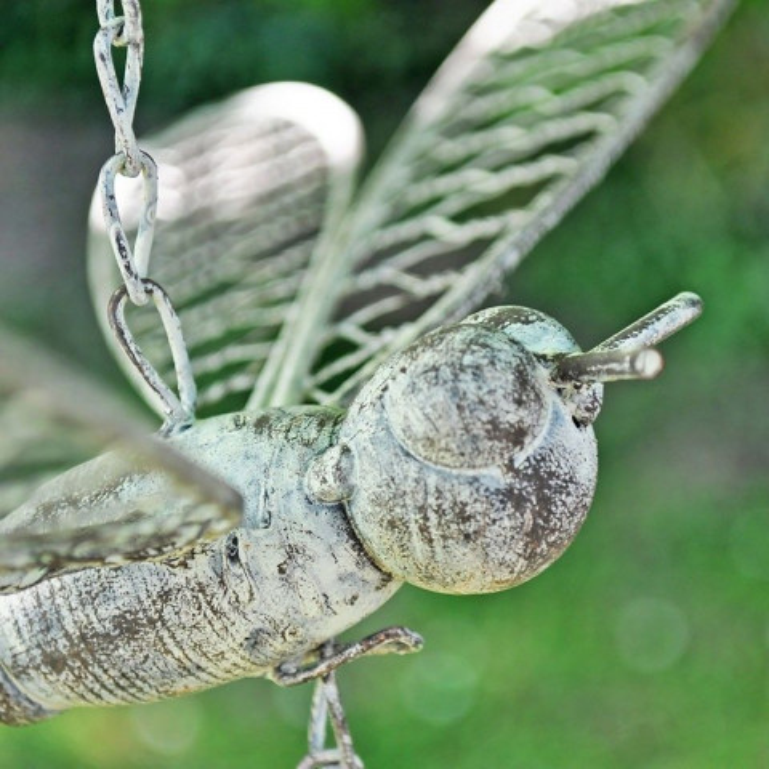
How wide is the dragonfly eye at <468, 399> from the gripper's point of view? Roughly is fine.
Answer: About 3cm
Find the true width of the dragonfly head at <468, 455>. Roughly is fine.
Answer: About 4cm
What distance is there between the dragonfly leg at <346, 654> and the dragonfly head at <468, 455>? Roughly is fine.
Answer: About 5cm
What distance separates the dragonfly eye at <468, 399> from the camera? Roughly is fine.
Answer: About 33cm
